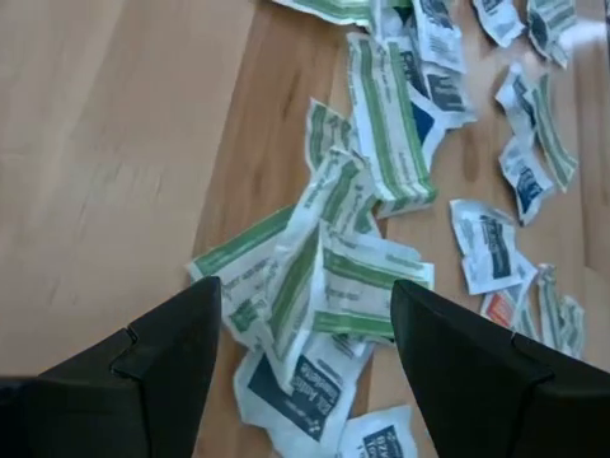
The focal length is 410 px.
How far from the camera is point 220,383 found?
127mm

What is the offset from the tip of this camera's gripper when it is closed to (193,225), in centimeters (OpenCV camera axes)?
(-3.8, -2.1, 2.1)

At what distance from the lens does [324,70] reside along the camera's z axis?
0.182m

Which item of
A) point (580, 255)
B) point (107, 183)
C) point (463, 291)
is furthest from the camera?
point (580, 255)

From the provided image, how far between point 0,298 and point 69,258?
0.060 feet

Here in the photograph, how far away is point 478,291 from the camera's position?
226mm

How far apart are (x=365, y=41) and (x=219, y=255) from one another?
5.06 inches

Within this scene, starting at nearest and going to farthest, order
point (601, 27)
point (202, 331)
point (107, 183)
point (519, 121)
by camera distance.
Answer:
point (202, 331), point (107, 183), point (519, 121), point (601, 27)

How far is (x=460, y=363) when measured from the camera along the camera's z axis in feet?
0.255

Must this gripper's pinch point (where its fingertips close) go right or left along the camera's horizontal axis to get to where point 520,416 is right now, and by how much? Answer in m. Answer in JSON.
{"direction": "right", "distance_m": 0.030}

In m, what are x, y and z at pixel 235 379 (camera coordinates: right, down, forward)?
(-0.022, 0.048, 0.130)

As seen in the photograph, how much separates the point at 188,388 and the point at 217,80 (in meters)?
0.109

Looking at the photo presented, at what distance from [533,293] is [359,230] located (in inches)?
6.24

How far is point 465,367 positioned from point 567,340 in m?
0.259

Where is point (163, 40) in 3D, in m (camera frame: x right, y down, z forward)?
(-0.048, -0.063, 0.135)

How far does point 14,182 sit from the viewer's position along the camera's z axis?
0.331 ft

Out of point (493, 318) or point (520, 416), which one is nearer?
point (520, 416)

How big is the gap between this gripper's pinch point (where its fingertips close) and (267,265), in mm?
35

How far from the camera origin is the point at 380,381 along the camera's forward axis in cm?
17.1

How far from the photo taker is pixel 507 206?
26.5 cm

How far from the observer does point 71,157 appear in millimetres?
111

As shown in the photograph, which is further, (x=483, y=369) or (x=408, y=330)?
(x=408, y=330)

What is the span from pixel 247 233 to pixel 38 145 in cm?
6.8

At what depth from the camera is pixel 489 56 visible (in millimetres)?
286

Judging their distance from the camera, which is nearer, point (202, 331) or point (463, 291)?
point (202, 331)

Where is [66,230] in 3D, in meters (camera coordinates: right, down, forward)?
(-0.065, 0.000, 0.107)

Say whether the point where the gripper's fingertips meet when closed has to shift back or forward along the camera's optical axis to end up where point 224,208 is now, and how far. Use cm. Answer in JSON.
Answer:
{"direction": "forward", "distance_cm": 3.0}
